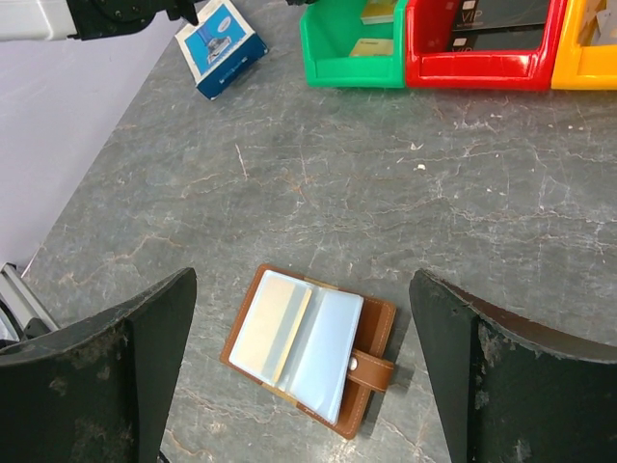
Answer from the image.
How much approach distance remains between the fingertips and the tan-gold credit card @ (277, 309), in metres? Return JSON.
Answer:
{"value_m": 0.086}
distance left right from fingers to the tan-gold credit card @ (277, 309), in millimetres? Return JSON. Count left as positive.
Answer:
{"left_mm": 24}
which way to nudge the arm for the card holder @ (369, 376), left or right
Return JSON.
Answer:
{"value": "right"}
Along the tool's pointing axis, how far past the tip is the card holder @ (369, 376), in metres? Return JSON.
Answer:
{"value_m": 0.009}
